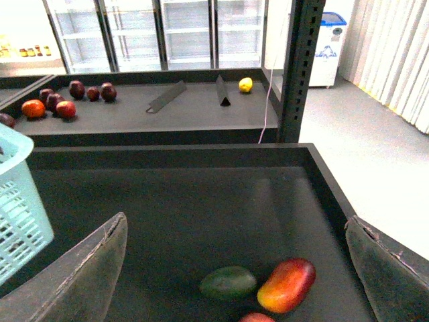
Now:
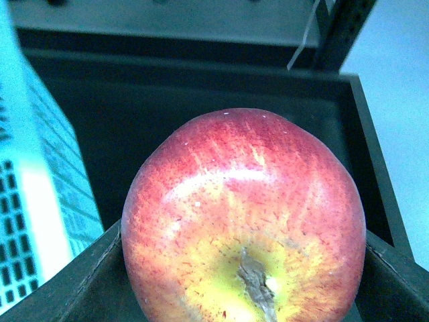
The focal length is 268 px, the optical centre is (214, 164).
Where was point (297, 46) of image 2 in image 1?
[262, 128]
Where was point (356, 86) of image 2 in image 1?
[313, 150]
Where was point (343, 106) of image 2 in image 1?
[307, 166]
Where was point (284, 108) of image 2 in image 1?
[259, 174]
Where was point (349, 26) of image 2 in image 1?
[295, 107]
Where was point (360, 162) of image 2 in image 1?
[329, 203]
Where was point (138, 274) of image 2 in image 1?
moved
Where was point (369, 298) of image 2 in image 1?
on the gripper
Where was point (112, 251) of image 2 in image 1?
on the gripper
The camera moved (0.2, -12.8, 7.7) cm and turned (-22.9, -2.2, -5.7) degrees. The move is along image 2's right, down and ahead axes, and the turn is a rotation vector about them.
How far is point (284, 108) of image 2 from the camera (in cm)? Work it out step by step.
Match in image 1: (259, 174)
Lens distortion: small
Corrected for the turn = (259, 174) rotated by (22.9, 2.2, 5.7) degrees = (277, 68)
Shift in y = 68 − 108 = -40 px
Pixels from centre = 68 − 164 = -96 px
Depth = (focal length × move down − pixels from centre × move ahead) / shift = (268 × (-12.8) − (-96) × 7.7) / (-40) = (-3430.4 − (-739.2)) / (-40) = -2691.2 / (-40) = 67.3 cm
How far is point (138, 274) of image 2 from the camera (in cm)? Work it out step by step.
Match in image 1: it moved, so can't triangulate
Depth by eye ≈ 6.6 cm
